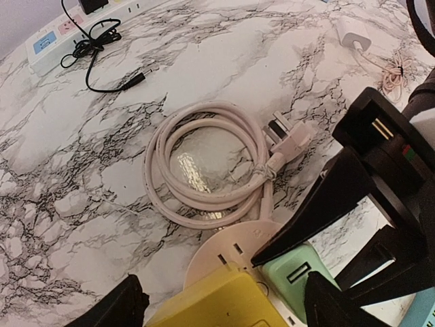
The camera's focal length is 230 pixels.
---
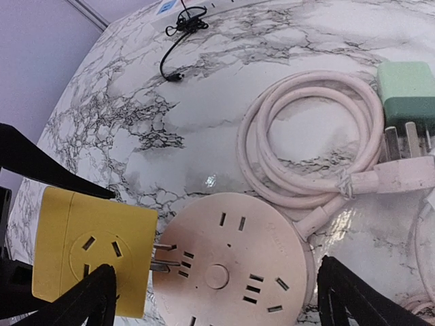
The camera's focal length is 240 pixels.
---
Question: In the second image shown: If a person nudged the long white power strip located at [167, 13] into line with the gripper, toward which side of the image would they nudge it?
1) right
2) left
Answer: 1

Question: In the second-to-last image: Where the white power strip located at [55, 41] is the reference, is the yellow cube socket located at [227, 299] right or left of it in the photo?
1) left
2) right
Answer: 2

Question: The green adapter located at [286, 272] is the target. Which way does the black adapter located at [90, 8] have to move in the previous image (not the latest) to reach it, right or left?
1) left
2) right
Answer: 2

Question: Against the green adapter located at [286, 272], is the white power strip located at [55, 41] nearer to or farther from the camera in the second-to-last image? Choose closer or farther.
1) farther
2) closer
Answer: 1

